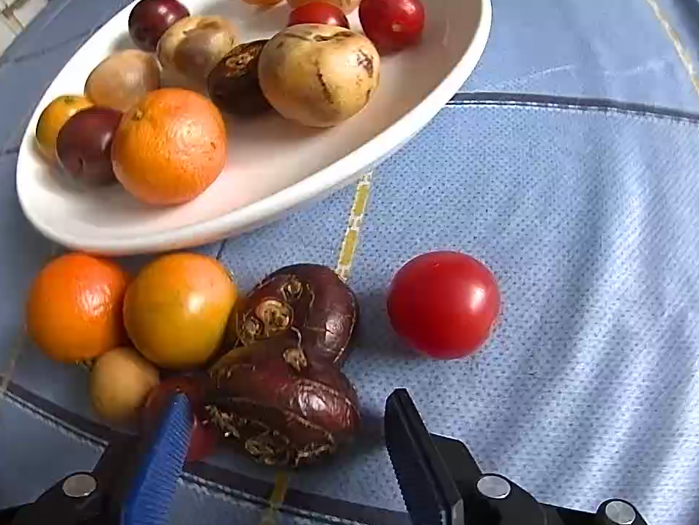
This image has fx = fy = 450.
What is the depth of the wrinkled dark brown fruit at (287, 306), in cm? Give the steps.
Physical span ≈ 3.5 cm
Edges: (245, 296), (356, 323)
Span in the image = sqrt((356 - 245)^2 + (323 - 296)^2) = 114 px
Distance from the camera = focal length * physical span / span in the image = 450 * 3.5 / 114 = 13.8 cm
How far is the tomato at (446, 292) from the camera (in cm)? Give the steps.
Physical span ≈ 2.9 cm
Edges: (419, 351), (465, 254)
Span in the image = sqrt((465 - 419)^2 + (351 - 254)^2) = 107 px
Distance from the camera = focal length * physical span / span in the image = 450 * 2.9 / 107 = 12.2 cm
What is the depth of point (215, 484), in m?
0.137
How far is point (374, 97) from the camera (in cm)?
17.6
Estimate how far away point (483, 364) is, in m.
0.125
